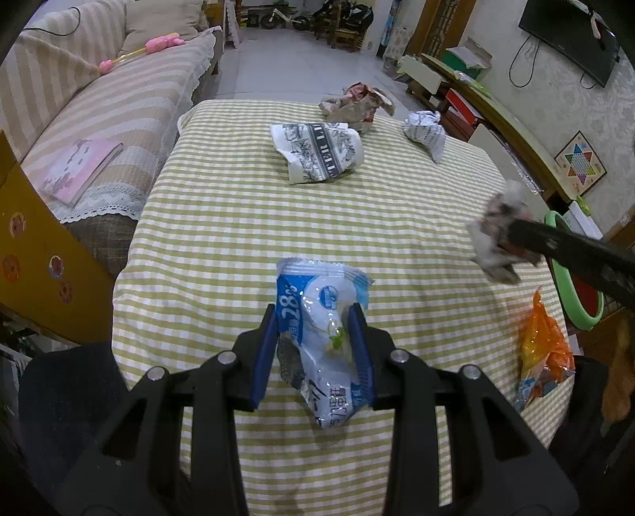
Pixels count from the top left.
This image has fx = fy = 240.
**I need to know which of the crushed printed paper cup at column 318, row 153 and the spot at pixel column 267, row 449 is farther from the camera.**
the crushed printed paper cup at column 318, row 153

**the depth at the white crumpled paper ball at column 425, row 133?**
11.6 inches

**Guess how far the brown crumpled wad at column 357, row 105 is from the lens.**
10.2 inches

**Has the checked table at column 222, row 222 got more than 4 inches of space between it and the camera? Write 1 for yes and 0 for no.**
1

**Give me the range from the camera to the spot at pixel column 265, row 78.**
53.6 inches

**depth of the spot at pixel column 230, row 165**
9.1 inches

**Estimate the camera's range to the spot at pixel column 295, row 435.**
4.9 inches

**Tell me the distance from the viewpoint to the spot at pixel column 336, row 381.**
3.9 inches

